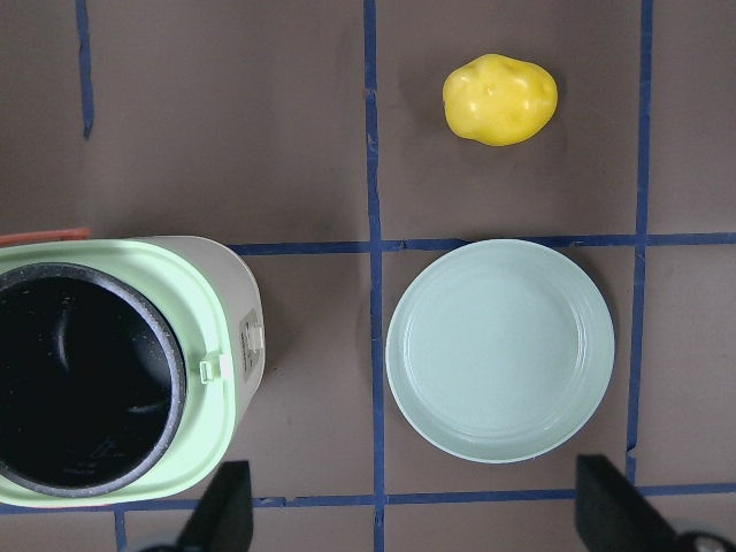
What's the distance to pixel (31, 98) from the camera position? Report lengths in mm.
Estimated at 456 mm.
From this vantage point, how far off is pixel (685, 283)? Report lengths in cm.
That's 48.2 cm.
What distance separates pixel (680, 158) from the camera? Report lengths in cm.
46.9 cm.
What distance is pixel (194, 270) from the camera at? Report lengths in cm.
About 31.3 cm from the camera.
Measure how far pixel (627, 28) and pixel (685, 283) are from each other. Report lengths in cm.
Straight line: 23.2 cm.
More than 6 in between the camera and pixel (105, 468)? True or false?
true
